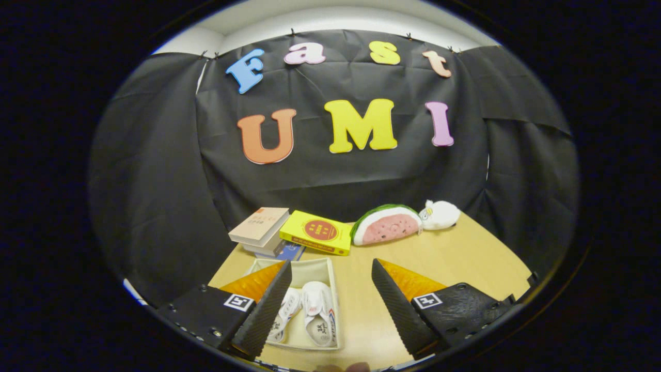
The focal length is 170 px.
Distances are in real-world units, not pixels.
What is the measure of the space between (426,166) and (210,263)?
142.5 centimetres

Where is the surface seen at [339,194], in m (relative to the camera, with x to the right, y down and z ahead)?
(0.018, 0.032, 0.839)

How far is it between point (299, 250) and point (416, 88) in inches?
42.48

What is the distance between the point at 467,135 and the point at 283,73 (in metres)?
1.156

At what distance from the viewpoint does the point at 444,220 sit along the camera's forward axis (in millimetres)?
576

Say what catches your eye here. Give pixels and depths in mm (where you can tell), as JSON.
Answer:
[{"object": "watermelon-slice plush", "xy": [384, 225], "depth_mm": 579}, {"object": "open cream fabric storage box", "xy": [330, 268], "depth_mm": 315}, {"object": "pale wooden table", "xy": [465, 268]}, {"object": "white plush", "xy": [441, 214], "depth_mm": 586}, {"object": "yellow book", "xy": [317, 232], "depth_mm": 585}]

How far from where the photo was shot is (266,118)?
738 millimetres

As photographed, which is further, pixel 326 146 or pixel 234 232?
pixel 326 146

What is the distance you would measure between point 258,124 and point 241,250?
71.3 cm

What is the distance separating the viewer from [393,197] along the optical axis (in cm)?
85.1

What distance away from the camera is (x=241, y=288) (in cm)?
8.0

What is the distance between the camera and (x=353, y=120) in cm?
74.2

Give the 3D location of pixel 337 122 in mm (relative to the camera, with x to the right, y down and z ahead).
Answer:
(12, -368, 747)

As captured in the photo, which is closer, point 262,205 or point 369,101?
point 369,101

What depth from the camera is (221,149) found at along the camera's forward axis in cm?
76.2

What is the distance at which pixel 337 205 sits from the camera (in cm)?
85.6

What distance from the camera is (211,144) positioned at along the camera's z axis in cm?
74.9

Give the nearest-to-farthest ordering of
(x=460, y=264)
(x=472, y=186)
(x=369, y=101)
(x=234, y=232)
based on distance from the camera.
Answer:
(x=460, y=264) → (x=234, y=232) → (x=369, y=101) → (x=472, y=186)
